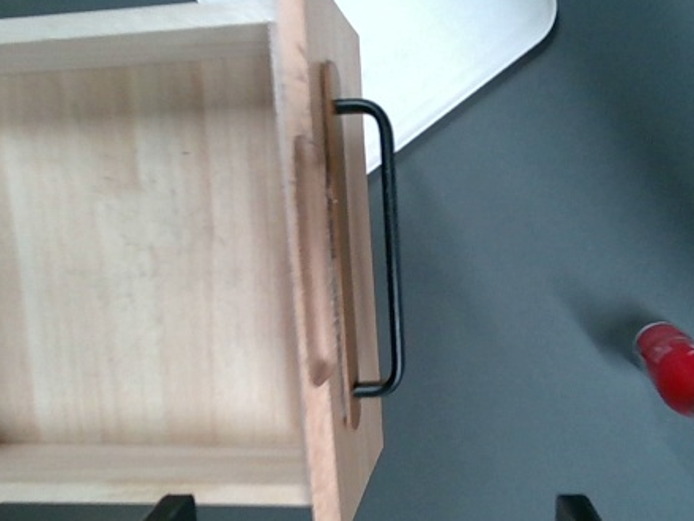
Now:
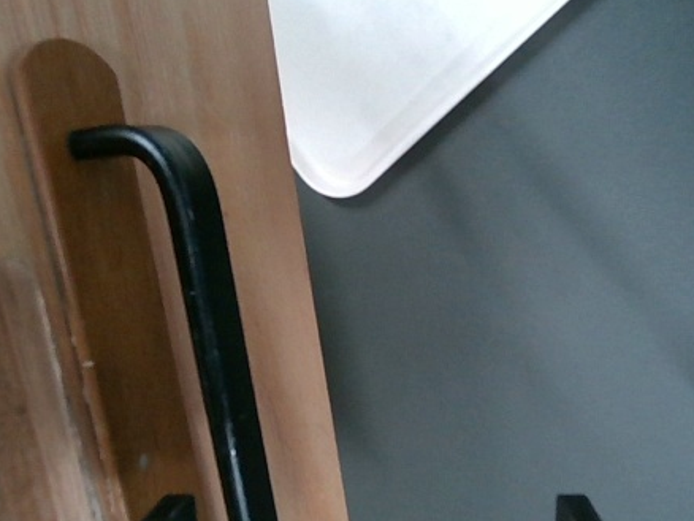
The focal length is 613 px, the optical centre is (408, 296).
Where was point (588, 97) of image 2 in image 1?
[509, 128]
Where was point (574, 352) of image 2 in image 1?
[495, 289]
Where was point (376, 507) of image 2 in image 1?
hidden
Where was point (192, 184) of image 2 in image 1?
[387, 124]
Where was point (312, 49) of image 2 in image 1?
hidden
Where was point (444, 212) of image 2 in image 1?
[414, 196]
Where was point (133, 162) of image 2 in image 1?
[340, 117]
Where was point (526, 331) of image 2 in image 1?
[465, 276]
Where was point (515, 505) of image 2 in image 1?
[452, 400]
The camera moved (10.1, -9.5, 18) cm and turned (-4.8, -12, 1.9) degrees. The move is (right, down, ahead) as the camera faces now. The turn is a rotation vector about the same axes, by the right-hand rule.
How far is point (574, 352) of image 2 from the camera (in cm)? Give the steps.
Match in image 1: (495, 289)
Lens distortion: small
Corrected for the turn = (495, 289) rotated by (4.8, 12, -1.9) degrees = (632, 230)
Shift in y = 230 − 352 = -122 px
Pixels from centre = 230 − 296 = -66 px
Depth = (focal length × move down − pixels from centre × move ahead) ÷ shift = (613 × (-9.5) − (-66) × 18) ÷ (-122) = (-5823.5 − (-1188)) ÷ (-122) = -4635.5 ÷ (-122) = 38.0 cm
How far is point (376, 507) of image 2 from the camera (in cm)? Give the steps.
Match in image 1: hidden, so can't triangulate
Estimated depth ≈ 46.7 cm
